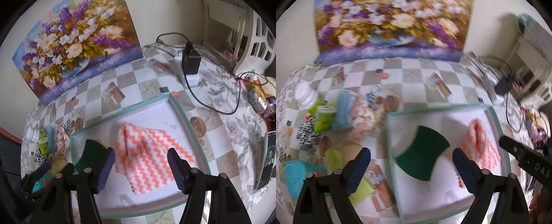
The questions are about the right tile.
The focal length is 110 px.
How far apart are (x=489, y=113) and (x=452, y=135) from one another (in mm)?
152

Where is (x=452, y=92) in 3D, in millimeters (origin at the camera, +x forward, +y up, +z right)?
(315, 59, 116)

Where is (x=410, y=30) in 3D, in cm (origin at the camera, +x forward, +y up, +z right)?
(30.8, 28.5, -0.9)

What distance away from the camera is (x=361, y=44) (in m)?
0.321

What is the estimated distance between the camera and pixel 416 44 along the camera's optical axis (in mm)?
352

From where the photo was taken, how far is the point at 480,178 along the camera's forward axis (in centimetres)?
6.0

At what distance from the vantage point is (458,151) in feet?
0.324

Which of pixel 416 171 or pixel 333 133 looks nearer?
pixel 416 171

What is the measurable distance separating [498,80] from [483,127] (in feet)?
1.301

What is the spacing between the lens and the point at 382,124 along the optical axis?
0.805ft

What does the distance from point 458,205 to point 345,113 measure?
1.056ft

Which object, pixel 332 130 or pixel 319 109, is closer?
pixel 319 109

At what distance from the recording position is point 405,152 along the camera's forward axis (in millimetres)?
188

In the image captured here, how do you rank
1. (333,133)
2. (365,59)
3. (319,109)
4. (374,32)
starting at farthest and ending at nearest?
(365,59)
(374,32)
(333,133)
(319,109)

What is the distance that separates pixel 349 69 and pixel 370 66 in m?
0.078

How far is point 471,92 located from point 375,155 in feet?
1.099

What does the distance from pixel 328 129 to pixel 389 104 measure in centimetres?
17.2

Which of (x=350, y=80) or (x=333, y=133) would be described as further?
(x=350, y=80)

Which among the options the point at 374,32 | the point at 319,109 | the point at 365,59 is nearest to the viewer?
the point at 319,109

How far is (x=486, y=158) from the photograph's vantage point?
17.9 cm

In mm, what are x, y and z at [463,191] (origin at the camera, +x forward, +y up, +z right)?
(182, -173, 112)

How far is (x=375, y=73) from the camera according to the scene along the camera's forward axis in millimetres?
325

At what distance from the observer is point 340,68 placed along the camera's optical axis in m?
0.333
